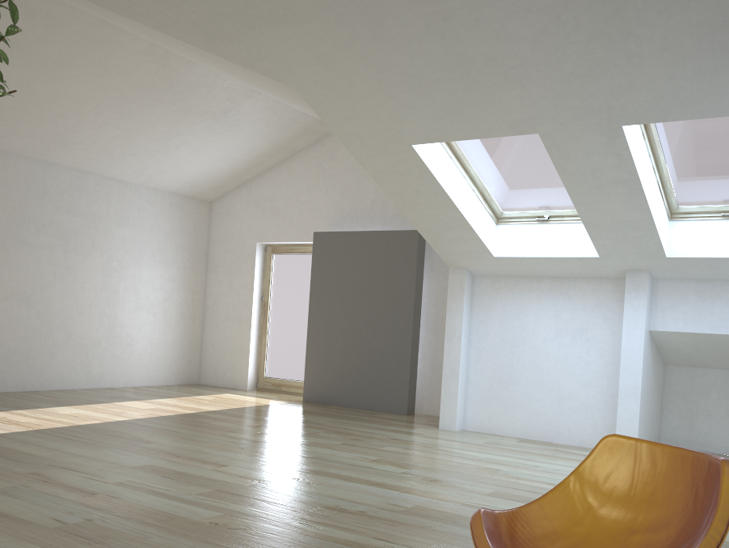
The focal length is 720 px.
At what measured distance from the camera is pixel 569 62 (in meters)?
4.44

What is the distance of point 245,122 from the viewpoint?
9.20 metres

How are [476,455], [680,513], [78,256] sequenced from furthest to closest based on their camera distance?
[78,256], [476,455], [680,513]

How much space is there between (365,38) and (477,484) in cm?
306

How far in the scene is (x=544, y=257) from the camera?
22.4 ft

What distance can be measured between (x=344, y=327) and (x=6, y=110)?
4430 millimetres

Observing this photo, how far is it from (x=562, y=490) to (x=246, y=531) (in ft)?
5.68

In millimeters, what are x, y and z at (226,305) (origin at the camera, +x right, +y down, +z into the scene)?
(-2052, 477, 10804)

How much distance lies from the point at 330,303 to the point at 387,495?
16.8ft

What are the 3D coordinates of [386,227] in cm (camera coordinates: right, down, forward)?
(29, -60, 934)

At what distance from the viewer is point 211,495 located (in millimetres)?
4110

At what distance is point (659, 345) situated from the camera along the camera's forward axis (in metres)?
6.83

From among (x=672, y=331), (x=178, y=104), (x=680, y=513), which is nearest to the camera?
(x=680, y=513)

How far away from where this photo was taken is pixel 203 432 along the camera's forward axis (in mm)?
6369

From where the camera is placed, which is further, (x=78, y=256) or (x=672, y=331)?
(x=78, y=256)

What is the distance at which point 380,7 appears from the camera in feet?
14.8

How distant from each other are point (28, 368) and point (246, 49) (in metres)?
5.46

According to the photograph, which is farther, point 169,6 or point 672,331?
point 672,331

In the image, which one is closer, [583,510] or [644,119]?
[583,510]

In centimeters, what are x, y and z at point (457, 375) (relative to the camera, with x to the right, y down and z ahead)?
(97, 106, 746)

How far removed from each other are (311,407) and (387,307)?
1.55 metres

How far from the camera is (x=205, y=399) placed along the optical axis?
8963mm

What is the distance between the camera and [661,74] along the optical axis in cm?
431
